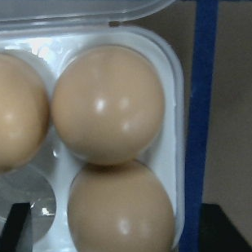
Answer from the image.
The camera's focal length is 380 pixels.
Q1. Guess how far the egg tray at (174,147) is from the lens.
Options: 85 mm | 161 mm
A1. 161 mm

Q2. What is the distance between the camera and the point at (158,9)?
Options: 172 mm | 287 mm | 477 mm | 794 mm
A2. 172 mm

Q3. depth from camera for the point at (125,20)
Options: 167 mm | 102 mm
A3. 167 mm

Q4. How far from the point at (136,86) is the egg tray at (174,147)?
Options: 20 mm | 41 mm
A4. 41 mm

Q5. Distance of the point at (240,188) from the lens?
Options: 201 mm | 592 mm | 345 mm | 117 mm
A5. 201 mm

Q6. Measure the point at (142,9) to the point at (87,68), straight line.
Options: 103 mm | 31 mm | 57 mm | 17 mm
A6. 57 mm

